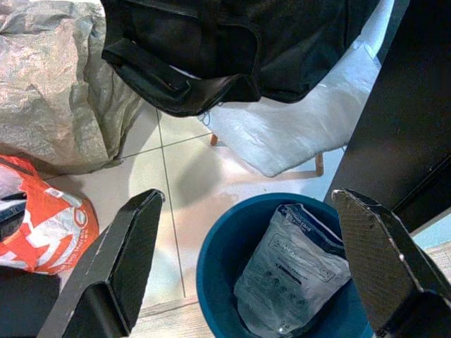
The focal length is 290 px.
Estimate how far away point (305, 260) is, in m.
0.590
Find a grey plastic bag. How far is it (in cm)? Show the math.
Location: (292, 264)
Edge pixels: (255, 249), (321, 307)
Size in the image = √((321 − 255)² + (307 − 249)²) = 88 px
True size ≈ 18.4 cm
Depth = focal length × true size / size in the image = 290 × 18.4 / 88 = 60.6 cm
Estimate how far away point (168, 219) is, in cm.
87.1
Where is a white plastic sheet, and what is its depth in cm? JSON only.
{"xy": [296, 134], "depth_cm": 61.1}
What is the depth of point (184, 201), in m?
0.893
